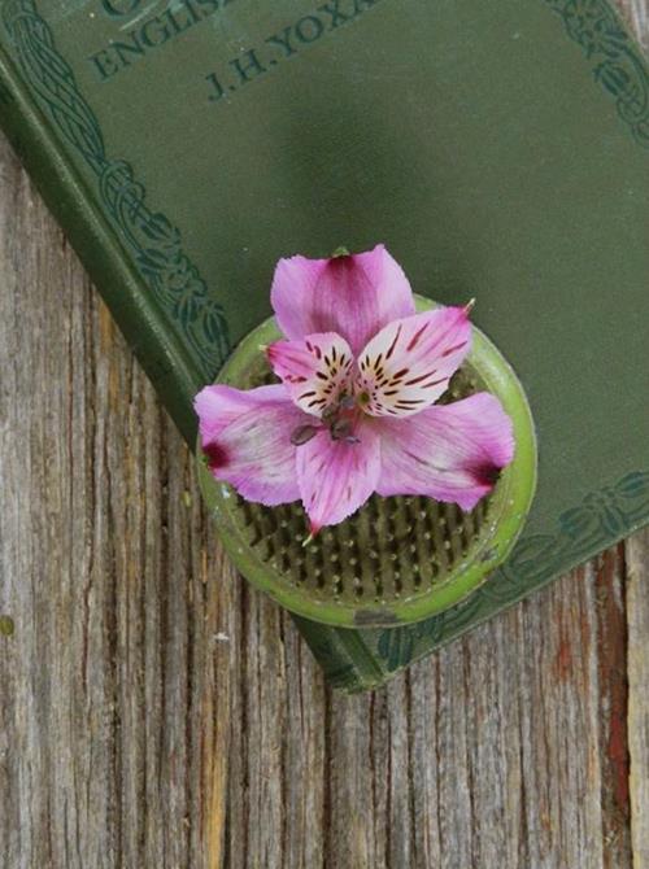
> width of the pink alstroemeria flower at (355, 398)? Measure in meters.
0.058 m.
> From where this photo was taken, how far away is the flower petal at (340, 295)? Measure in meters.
0.416 m.
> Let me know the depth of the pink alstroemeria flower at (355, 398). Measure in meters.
0.414 m.
